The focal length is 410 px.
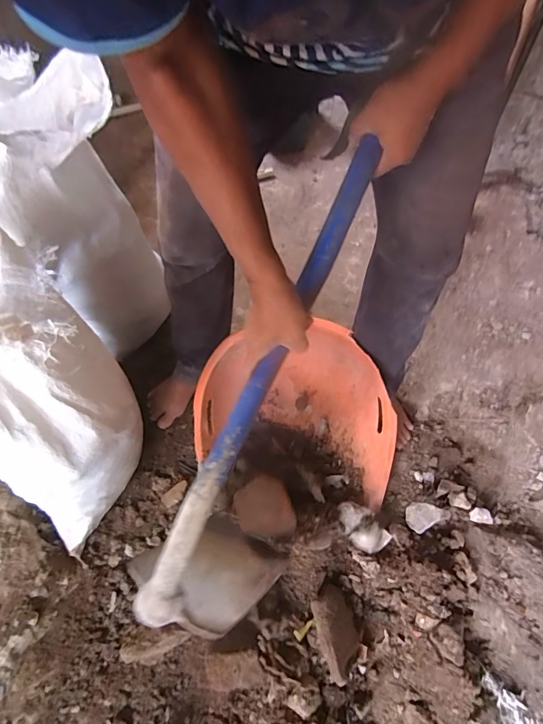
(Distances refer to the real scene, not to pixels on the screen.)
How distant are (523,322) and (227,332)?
789 millimetres

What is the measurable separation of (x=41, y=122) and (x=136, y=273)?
31.0 centimetres

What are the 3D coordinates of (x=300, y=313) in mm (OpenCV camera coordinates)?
(33, -54, 480)

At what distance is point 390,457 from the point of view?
84.9 cm

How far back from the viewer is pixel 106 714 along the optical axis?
659 mm

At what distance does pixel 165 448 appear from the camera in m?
0.945

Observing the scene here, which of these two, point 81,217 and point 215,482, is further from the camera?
point 81,217

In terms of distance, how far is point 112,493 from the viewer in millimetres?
783

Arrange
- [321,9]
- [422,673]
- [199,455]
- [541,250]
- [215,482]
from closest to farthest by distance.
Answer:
[321,9] < [215,482] < [422,673] < [199,455] < [541,250]

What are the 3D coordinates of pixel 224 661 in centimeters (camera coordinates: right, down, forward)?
(-7.9, 50.3, 64.6)

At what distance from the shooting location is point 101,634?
72.6cm

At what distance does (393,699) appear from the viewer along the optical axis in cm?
65.6

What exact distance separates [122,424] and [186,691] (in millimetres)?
487

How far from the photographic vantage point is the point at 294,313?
47.7 centimetres

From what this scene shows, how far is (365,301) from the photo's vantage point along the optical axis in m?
0.800

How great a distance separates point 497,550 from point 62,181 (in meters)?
1.077

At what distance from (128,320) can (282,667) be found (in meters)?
0.766

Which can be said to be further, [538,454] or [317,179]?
[317,179]

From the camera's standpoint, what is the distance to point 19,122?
0.761 metres

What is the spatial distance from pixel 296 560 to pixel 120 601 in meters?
0.352

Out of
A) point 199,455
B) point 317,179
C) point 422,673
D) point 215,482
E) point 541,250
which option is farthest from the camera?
point 317,179

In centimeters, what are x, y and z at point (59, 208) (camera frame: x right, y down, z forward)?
(-37.9, -27.0, 74.7)
